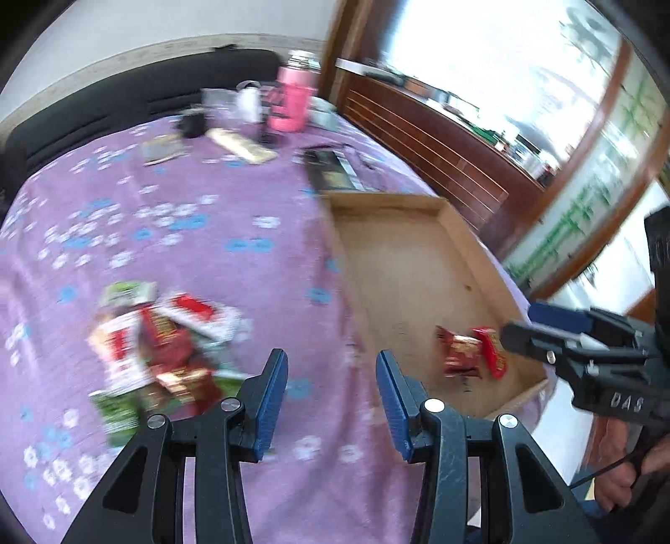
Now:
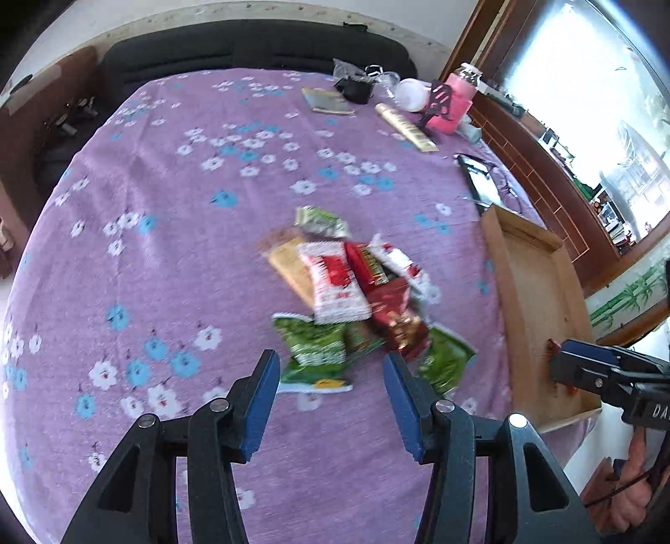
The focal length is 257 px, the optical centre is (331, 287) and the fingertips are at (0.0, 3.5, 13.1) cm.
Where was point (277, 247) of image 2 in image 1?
[96, 329]
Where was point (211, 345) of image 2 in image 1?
[73, 423]
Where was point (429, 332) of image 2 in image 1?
[216, 382]
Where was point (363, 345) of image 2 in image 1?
[158, 406]
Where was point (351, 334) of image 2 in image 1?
[142, 399]
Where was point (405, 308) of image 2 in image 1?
[182, 364]
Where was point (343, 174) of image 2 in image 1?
[156, 230]
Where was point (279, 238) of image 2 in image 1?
[97, 320]
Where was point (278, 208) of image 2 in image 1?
[101, 289]
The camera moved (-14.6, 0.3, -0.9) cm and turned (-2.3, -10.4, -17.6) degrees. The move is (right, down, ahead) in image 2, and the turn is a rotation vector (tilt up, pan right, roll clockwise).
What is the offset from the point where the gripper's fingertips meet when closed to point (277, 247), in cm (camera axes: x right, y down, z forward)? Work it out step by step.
Same point in image 1: (96, 329)
Lens distortion: too large to triangulate
Estimated depth ~ 21.2 cm
Right of the camera ~ -4.6 cm
Down from the camera ~ -3.4 cm
From the fingertips = (right, down, depth) - fingertips = (-4.6, -3.4, 21.2) - (0.0, 3.5, 13.1) = (-4.6, -6.9, 8.1) cm
Between the fingers? no
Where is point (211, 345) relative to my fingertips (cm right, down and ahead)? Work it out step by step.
Same point in image 1: (73, 423)
Lens distortion: too large to triangulate
Estimated depth ~ 16.8 cm
Right of the camera ~ -8.6 cm
Down from the camera ~ 4.2 cm
From the fingertips = (right, down, depth) - fingertips = (-8.6, 4.2, 16.8) - (0.0, 3.5, 13.1) = (-8.6, 0.7, 3.7) cm
Between the fingers? no
